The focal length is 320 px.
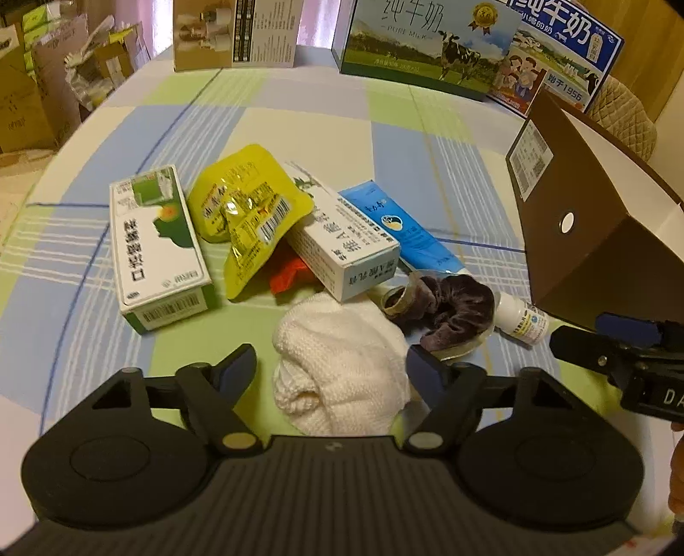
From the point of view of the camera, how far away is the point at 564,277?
0.199m

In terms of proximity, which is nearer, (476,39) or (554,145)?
(554,145)

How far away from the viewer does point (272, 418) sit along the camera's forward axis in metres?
0.159

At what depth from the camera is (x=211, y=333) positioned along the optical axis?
17.9cm

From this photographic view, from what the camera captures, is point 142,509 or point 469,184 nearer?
point 142,509

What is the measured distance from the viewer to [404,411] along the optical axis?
0.169 m

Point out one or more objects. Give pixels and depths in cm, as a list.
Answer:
- green box (156, 250): 17.0 cm
- blue tube (411, 231): 24.5 cm
- white cloth (342, 377): 12.5 cm
- brown box (599, 231): 16.5 cm
- dark scrunchie (453, 306): 17.5 cm
- small white bottle (524, 321): 19.7 cm

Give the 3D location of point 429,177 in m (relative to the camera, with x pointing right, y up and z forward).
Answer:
(0.098, 0.097, 0.305)

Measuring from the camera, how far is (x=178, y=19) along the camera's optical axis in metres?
0.292

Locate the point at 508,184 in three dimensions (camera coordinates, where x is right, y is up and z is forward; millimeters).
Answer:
(213, 108, 336)

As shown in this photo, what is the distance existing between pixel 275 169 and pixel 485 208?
0.216 m

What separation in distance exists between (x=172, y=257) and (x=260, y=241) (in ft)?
0.177

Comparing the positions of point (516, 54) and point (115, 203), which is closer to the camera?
point (115, 203)

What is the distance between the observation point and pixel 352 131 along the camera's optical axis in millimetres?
328

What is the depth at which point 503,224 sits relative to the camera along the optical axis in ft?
0.948

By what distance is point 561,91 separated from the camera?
41.3 cm

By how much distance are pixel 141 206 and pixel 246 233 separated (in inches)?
3.13

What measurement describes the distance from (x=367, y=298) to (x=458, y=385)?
0.099m
